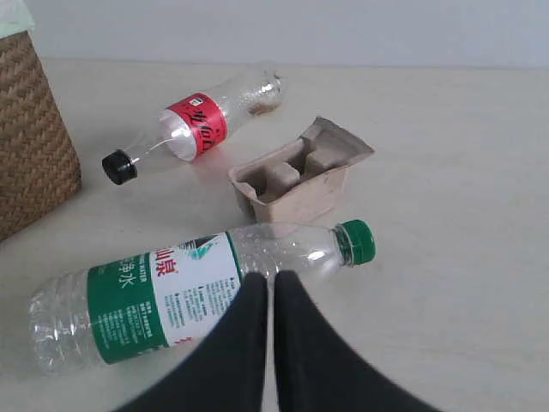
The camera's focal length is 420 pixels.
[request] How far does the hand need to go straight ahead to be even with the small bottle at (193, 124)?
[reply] 13.1 in
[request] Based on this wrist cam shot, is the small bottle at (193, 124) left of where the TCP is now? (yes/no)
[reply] Yes
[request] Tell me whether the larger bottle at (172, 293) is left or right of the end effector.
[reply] Left
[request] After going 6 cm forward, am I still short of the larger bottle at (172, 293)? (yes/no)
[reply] Yes
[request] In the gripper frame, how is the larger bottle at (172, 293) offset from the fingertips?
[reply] 2.4 in left; 3.1 in down; 4.8 in forward
